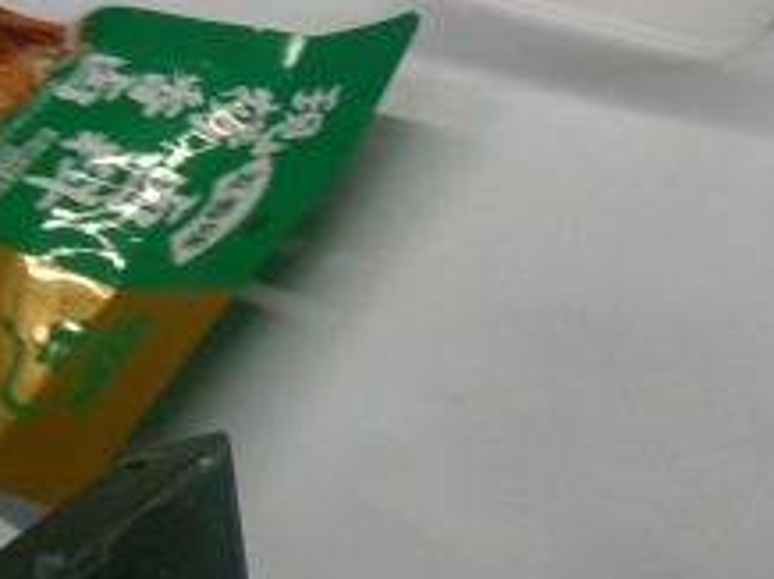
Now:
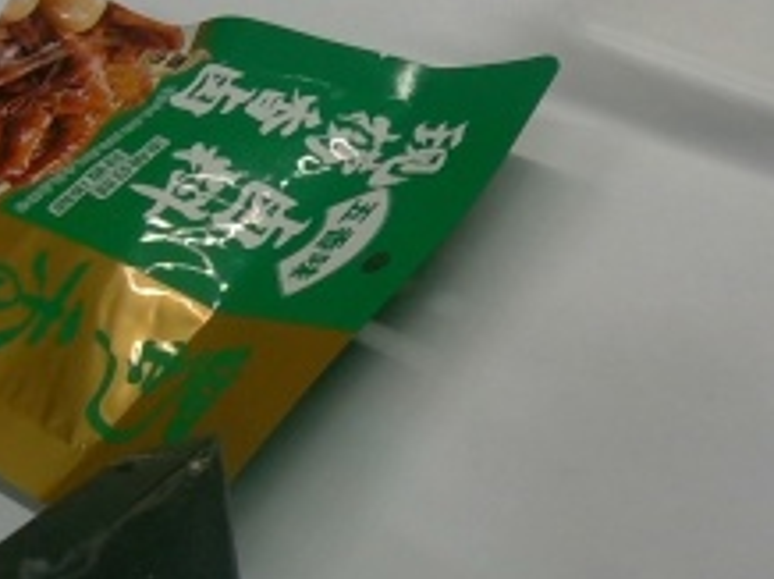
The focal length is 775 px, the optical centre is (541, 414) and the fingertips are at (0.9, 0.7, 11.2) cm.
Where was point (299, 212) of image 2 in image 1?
[189, 188]
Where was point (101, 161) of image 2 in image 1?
out of view
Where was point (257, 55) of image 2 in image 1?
[139, 41]
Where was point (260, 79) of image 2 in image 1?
[142, 65]
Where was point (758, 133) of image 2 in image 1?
[624, 71]
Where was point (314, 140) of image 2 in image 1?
[197, 117]
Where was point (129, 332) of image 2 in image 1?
[34, 316]
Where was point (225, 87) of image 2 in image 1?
[109, 75]
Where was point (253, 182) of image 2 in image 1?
[142, 164]
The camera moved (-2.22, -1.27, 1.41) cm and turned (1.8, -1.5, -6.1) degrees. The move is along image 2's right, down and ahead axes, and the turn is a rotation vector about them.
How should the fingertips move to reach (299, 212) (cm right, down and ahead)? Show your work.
In image 1: (189, 188)
Lens distortion: small
Corrected for the turn = (189, 188) rotated by (-1.8, 1.5, 6.1) degrees = (240, 182)
Parallax in x = 240 - 299 = -59 px
Pixels from centre = 240 - 541 = -301 px
Depth = (focal length * move right - pixels from centre * move ahead) / parallax = (775 * (-2.22) - (-301) * 1.41) / (-59) = (-1720.5 - (-424.41)) / (-59) = -1296.09 / (-59) = 22.0 cm
Right of the camera = (x - centre x) * depth / focal length = (299 - 541) * 22.0 / 775 = -6.9 cm
Down from the camera = (y - centre y) * depth / focal length = (212 - 414) * 22.0 / 775 = -5.7 cm
Offset = (right, down, depth) - fingertips = (-6.9, -5.7, 22.0) - (0.9, 0.7, 11.2) = (-7.8, -6.4, 10.8) cm
Between the fingers? no
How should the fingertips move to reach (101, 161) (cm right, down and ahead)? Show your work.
In image 1: out of view, so can't triangulate
Depth by eye: about 23.1 cm
Right of the camera: about -13.3 cm
Down from the camera: about -7.6 cm
Offset = (right, down, depth) - fingertips = (-13.3, -7.6, 23.1) - (0.9, 0.7, 11.2) = (-14.2, -8.3, 11.9) cm
Between the fingers? no
